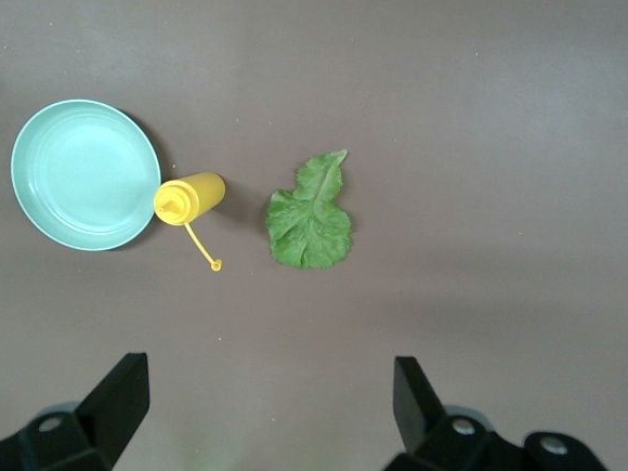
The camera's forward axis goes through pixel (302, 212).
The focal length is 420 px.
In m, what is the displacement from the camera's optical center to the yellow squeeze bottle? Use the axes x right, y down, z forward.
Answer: -0.119, -0.013, 0.419
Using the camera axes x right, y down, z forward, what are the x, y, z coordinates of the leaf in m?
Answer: 0.007, 0.020, 0.567
